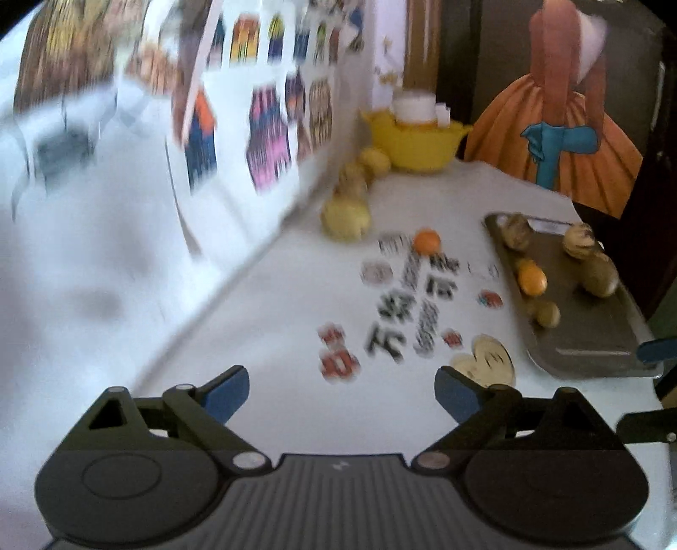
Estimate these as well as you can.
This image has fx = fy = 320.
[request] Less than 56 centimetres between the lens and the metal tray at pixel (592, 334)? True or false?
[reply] true
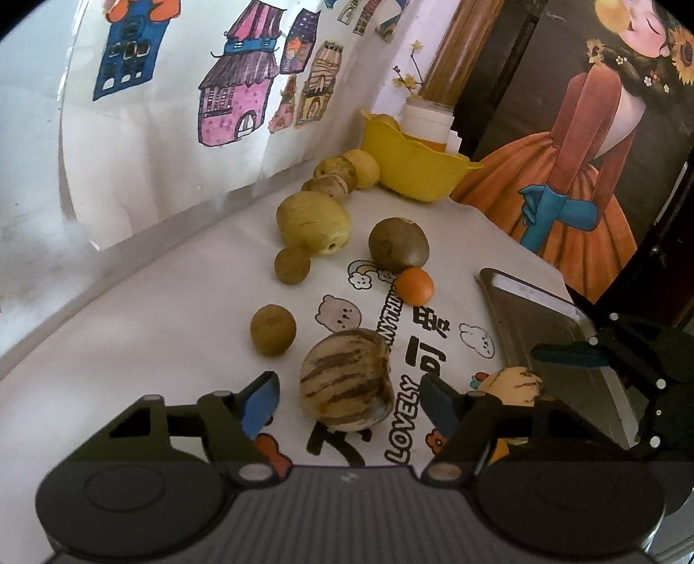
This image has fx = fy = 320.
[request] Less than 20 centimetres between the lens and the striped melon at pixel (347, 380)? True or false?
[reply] true
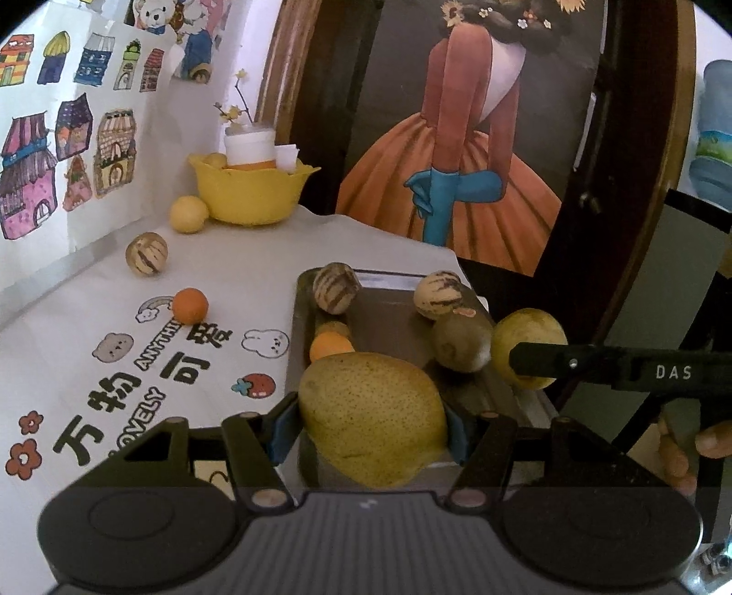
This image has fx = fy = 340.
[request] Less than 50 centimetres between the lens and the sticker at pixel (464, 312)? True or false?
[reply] true
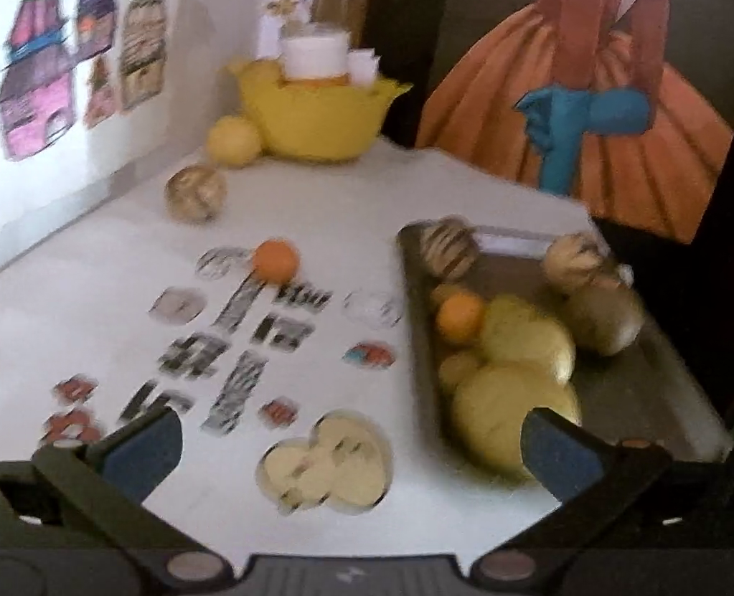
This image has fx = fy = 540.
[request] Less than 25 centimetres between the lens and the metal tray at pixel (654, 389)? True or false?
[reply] false
